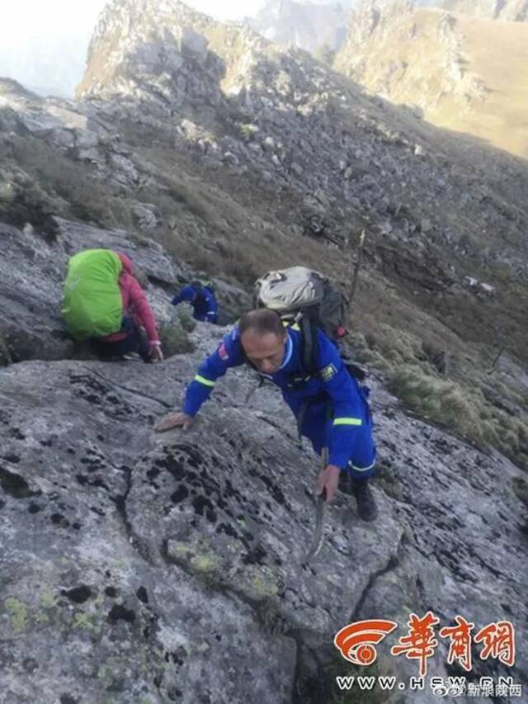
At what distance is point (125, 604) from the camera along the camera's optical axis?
3.09m

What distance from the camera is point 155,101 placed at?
4491 cm

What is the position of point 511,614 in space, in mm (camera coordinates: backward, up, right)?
(-5043, -2497, 2352)

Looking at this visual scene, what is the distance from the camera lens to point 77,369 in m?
5.18

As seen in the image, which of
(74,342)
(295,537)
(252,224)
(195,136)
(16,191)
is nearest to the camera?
(295,537)

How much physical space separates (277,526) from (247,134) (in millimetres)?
43661

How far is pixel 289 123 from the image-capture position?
47250 millimetres

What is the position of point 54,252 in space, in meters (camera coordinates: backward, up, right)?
(-8.27, 1.54, -3.28)

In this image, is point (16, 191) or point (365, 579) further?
point (16, 191)

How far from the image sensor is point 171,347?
7918 mm

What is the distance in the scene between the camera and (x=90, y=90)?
160ft

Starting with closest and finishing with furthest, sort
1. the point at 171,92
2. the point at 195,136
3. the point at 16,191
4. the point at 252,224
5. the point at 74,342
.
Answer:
the point at 74,342, the point at 16,191, the point at 252,224, the point at 195,136, the point at 171,92

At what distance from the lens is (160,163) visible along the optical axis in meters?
30.7

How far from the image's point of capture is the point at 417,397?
10.2 m

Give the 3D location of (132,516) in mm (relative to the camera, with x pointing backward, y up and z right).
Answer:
(-3641, -1128, -904)

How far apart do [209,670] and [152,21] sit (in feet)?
218

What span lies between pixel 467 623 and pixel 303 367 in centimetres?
263

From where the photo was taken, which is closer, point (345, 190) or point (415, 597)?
point (415, 597)

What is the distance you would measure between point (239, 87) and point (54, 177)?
40.5 m

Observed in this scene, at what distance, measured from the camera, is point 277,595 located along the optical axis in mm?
3707

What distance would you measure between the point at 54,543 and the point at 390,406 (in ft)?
22.3

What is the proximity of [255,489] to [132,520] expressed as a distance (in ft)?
4.15

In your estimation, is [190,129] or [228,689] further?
[190,129]
